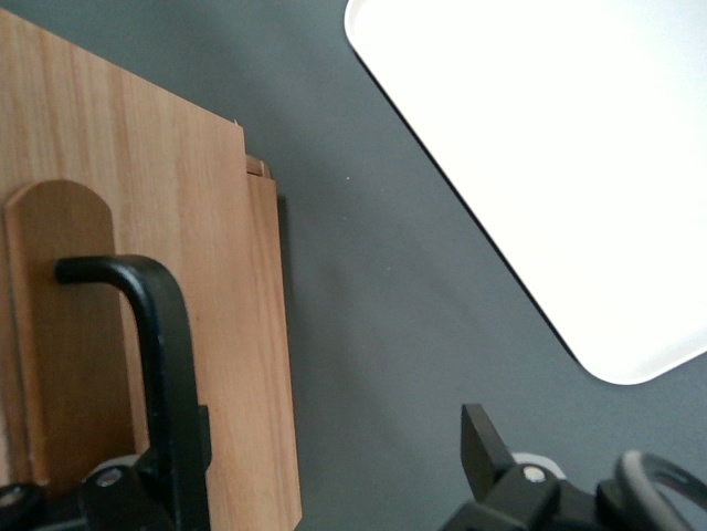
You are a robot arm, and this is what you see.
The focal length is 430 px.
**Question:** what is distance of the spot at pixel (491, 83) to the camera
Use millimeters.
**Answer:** It's about 333 mm away.

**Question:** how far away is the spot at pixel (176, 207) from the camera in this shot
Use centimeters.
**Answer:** That's 18.9 cm.

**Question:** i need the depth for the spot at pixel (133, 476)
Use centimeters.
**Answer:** Its depth is about 10.1 cm.

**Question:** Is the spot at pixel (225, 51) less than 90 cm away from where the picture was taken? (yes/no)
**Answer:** yes

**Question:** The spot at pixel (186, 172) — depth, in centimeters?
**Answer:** Maybe 19.7 cm.

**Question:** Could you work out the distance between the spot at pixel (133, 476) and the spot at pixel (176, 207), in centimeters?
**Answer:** roughly 12.0 cm

